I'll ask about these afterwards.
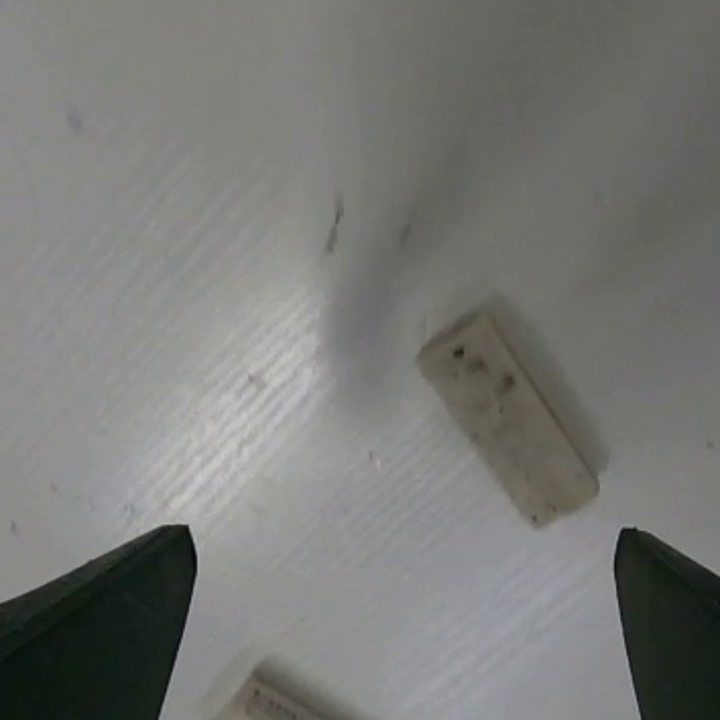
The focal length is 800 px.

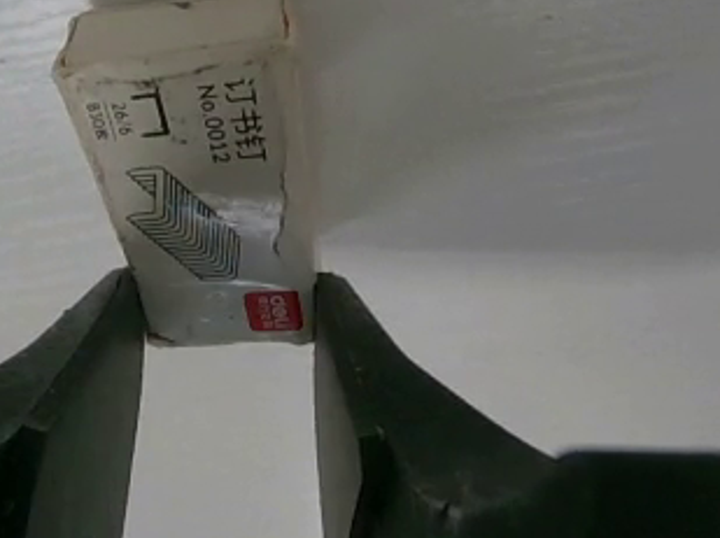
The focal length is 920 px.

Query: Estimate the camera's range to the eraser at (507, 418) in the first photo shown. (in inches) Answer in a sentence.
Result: The distance from the camera to the eraser at (507, 418) in the first photo shown is 7.7 in.
